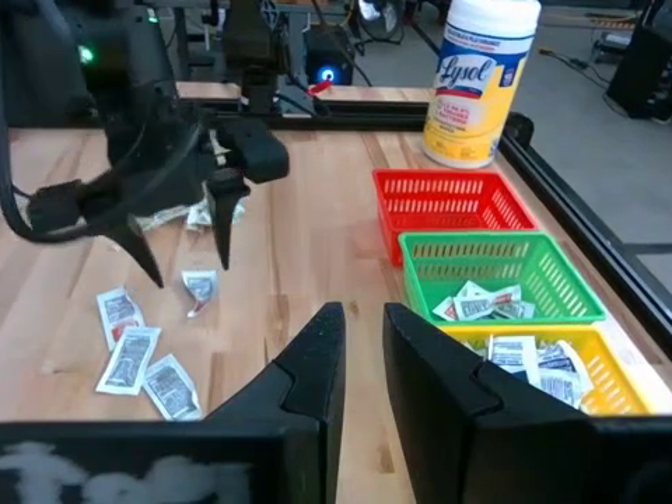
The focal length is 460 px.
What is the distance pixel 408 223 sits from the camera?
1.757ft

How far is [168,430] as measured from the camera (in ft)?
0.11

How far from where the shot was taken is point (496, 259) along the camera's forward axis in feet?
1.49

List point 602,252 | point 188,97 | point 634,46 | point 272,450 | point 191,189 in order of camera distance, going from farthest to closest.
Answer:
point 634,46
point 188,97
point 602,252
point 191,189
point 272,450

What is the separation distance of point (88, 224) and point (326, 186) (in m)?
0.34

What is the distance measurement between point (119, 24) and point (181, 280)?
0.788 ft

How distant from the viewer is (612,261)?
19.23 inches

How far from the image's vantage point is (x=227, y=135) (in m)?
0.35

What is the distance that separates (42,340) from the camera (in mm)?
372

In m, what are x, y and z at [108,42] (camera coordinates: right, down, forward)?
(-0.126, -0.116, 0.249)

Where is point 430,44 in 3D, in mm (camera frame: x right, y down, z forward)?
(758, -1669, 3653)

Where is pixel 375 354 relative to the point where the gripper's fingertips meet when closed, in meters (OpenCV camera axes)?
(0.025, 0.069, 0.281)

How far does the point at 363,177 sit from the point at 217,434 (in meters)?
0.59

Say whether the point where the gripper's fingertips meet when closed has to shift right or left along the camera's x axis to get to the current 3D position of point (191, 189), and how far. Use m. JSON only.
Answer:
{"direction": "left", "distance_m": 0.100}

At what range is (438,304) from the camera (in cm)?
43.9

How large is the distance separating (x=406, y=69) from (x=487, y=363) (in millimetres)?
3579

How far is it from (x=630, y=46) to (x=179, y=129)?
370.1 cm

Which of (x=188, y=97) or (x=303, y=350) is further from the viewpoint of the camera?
(x=188, y=97)

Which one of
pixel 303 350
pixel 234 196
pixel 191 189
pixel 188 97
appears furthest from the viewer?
pixel 188 97

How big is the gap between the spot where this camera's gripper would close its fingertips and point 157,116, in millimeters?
248

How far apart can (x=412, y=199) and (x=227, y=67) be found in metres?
0.33

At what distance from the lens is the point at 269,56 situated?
611 mm

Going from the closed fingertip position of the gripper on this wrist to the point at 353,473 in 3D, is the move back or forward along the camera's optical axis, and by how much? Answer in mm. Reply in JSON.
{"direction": "forward", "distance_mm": 202}

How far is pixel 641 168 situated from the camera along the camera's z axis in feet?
8.51

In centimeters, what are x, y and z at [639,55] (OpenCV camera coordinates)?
(200.3, -130.0, 300.4)

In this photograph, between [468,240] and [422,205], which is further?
[422,205]

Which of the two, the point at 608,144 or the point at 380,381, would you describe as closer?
the point at 380,381
